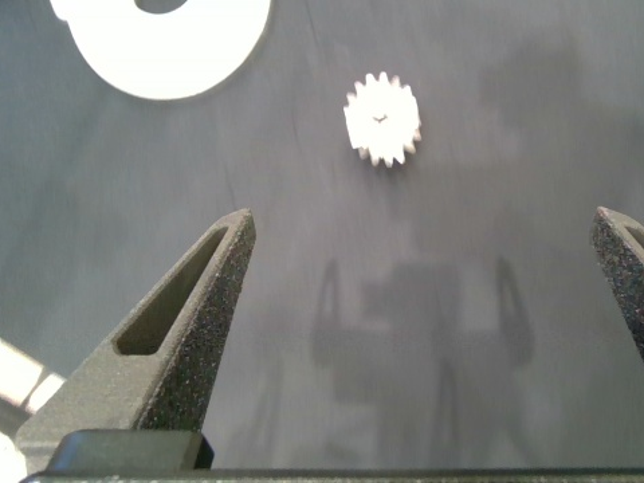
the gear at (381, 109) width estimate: 0.043 m
